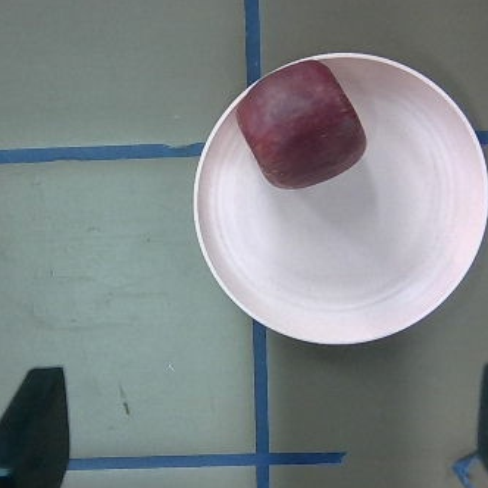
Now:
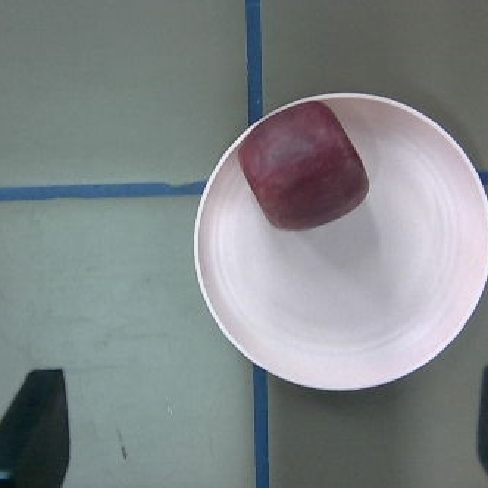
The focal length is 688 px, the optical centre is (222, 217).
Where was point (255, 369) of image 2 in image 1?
[254, 325]
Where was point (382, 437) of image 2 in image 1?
[380, 392]
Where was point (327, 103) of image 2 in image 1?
[324, 62]
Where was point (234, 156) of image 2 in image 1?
[232, 115]
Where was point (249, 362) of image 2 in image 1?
[248, 318]
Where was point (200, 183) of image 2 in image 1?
[199, 143]
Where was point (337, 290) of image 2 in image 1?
[335, 248]
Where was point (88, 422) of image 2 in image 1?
[92, 379]
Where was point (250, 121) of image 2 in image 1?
[248, 82]
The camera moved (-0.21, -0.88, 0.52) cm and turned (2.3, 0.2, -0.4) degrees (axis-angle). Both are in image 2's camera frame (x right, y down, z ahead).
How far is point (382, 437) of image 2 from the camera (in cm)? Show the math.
Same point in image 1: (380, 392)
Lens distortion: small
Corrected for the turn = (380, 392) rotated by (-2.3, -0.2, 0.4) degrees = (378, 423)
Shift in y = 423 - 437 = -14 px
Pixels from centre = 423 - 217 = 206 px
Depth = (focal length * move down - pixels from centre * move ahead) / shift = (688 * (-0.88) - 206 * 0.52) / (-14) = (-605.44 - 107.12) / (-14) = -712.56 / (-14) = 50.9 cm
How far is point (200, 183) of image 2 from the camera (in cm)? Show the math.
Same point in image 1: (199, 143)
Lens distortion: small
Corrected for the turn = (199, 143) rotated by (-2.3, -0.2, 0.4) degrees = (197, 171)
Shift in y = 171 - 183 = -12 px
Pixels from centre = 171 - 217 = -46 px
Depth = (focal length * move down - pixels from centre * move ahead) / shift = (688 * (-0.88) - (-46) * 0.52) / (-12) = (-605.44 - (-23.92)) / (-12) = -581.52 / (-12) = 48.5 cm
